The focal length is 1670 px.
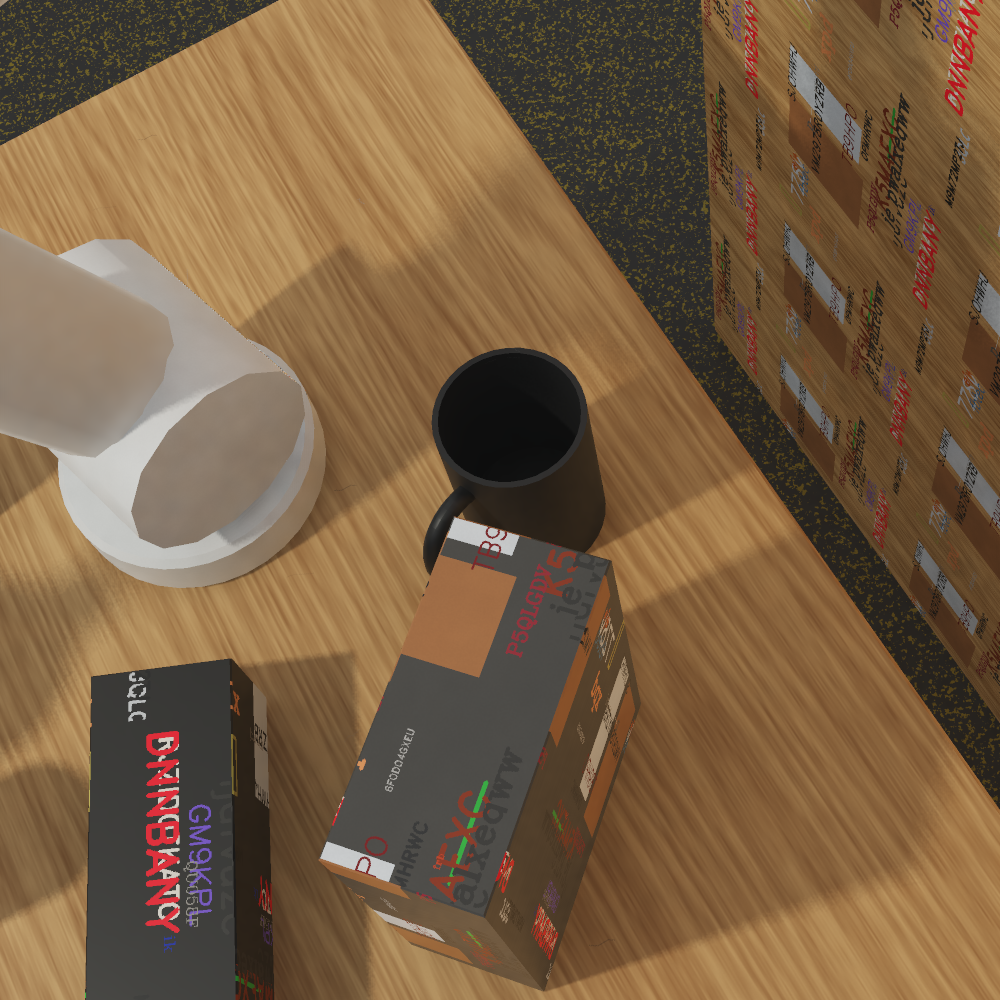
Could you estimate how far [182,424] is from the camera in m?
0.773

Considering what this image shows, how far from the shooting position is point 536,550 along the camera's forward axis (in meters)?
0.668

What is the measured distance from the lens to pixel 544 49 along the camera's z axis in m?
1.929

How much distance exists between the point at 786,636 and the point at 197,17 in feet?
4.736

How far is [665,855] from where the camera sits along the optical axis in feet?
2.634

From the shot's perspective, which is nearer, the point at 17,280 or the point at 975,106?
the point at 17,280

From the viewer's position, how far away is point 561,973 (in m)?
0.787

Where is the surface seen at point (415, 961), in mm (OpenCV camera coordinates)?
(-40, 221, 799)

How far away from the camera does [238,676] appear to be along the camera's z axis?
2.672ft

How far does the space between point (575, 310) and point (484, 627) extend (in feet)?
1.054

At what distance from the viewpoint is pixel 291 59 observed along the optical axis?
1.035 m

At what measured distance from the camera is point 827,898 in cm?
78.4

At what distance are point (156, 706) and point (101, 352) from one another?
0.178 meters

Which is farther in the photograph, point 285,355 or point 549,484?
point 285,355

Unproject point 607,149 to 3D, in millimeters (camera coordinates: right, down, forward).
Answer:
(120, -391, 1860)

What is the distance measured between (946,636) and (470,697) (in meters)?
1.003

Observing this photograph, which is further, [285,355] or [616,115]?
[616,115]
